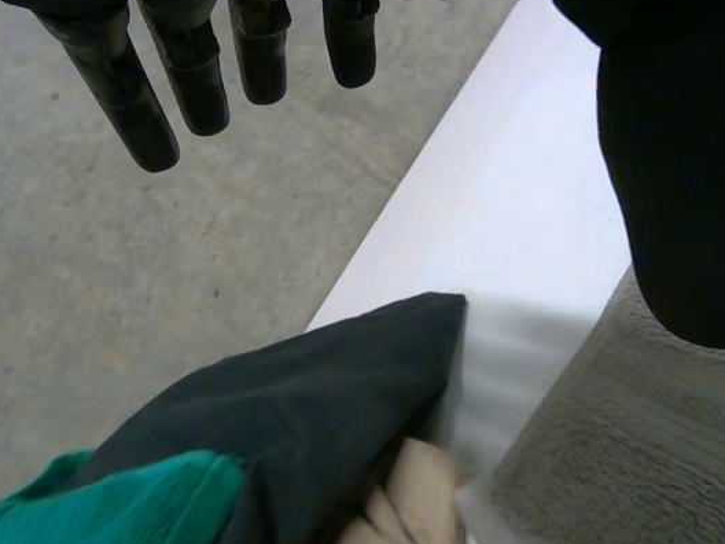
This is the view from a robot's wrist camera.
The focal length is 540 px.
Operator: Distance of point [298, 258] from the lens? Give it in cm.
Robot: Roughly 58.0cm from the viewpoint.
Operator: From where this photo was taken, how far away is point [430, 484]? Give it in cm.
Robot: Somewhere near 22.9cm.
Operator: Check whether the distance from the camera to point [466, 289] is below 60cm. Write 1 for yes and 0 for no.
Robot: 1
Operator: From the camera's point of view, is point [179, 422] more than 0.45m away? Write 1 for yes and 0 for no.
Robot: 0
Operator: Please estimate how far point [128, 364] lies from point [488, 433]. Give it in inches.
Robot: That's roughly 15.9in.
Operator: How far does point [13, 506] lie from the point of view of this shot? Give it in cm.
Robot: Roughly 21.8cm from the viewpoint.
